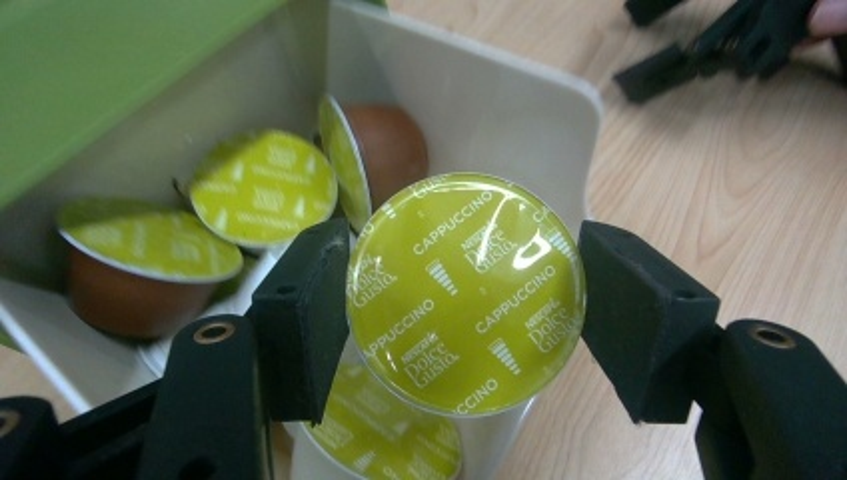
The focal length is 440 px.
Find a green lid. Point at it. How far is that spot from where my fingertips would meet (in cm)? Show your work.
Where the fingertips would meet: at (460, 269), depth: about 11.4 cm
Green lid: at (466, 281), depth: about 8.9 cm
Ahead = object depth - fingertip depth = 8.9 - 11.4 = -2.5 cm
Right of the fingertips: about -0.1 cm
Down from the fingertips: about 0.1 cm
Distance = sqrt(ahead^2 + right^2 + down^2) = sqrt((-2.5)^2 + (-0.1)^2 + 0.1^2) = 2.5 cm
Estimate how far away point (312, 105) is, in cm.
19.4
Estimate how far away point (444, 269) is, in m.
0.089
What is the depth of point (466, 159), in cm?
16.9
